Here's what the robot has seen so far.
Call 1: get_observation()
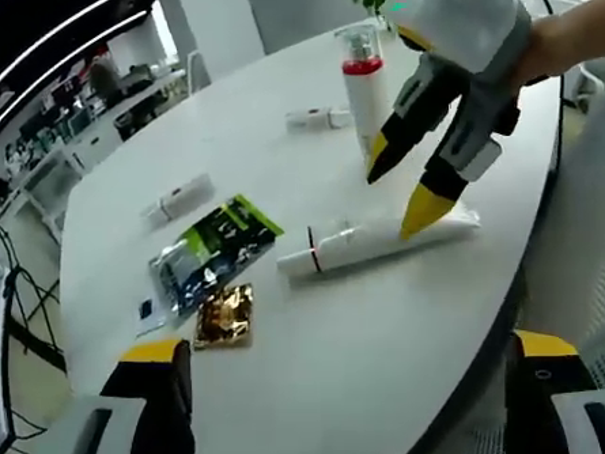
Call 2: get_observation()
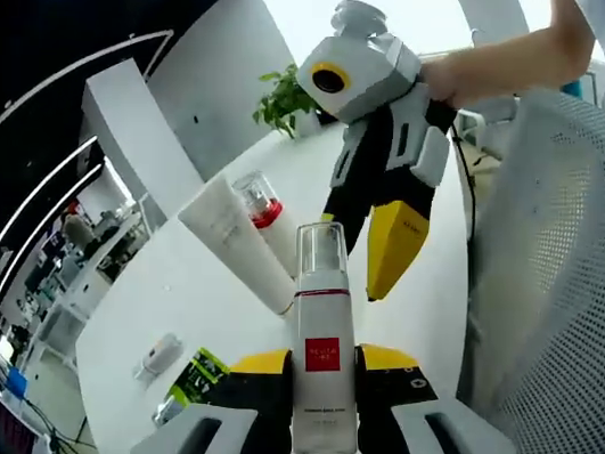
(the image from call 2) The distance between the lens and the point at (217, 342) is 310 mm.
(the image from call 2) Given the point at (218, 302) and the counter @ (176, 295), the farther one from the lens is the counter @ (176, 295).
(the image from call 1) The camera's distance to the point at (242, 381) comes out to 210 mm.
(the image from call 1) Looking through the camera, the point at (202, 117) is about 738 mm away.
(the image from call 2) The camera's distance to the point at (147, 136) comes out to 2294 mm.
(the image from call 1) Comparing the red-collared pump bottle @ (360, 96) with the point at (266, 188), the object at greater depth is the point at (266, 188).
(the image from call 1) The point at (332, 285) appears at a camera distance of 247 mm.
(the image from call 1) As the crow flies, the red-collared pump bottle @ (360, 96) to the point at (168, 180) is 403 mm.
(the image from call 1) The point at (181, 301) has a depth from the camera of 285 mm.
